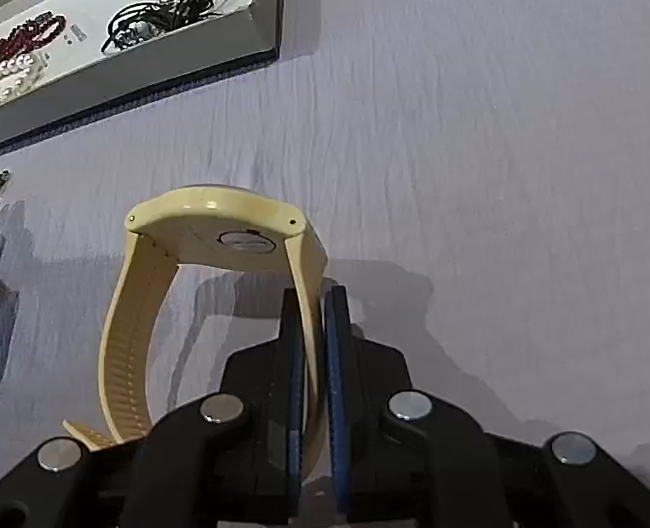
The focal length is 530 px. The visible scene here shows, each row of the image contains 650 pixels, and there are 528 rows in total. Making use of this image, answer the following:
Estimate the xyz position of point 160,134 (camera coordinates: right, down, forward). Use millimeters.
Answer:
(-69, -53, 207)

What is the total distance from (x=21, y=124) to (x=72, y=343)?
0.436 feet

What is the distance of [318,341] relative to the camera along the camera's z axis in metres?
0.107

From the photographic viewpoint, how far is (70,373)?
0.527ft

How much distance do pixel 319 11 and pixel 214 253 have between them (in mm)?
147

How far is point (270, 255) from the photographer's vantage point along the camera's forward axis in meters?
0.124

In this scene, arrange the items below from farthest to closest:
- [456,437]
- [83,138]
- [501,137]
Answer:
[83,138]
[501,137]
[456,437]

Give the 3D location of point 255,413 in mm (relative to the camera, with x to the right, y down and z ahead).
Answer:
(-11, 25, 85)

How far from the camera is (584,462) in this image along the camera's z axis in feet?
0.222

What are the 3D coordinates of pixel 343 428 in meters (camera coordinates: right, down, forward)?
(0.003, 0.026, 0.081)

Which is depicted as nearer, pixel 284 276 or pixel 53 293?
pixel 284 276

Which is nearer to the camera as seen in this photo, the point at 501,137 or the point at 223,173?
the point at 501,137

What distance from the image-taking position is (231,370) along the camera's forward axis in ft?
0.315

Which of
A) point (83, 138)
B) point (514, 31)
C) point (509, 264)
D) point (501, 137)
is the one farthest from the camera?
point (83, 138)

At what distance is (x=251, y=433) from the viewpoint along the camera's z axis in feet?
0.266

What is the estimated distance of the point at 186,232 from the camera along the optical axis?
4.72 inches

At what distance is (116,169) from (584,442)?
0.643 feet

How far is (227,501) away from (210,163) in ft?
0.467

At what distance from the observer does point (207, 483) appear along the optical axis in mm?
69

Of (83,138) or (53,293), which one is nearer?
(53,293)

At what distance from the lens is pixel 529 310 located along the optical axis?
0.425 ft

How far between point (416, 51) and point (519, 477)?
162 mm

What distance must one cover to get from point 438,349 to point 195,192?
0.235ft
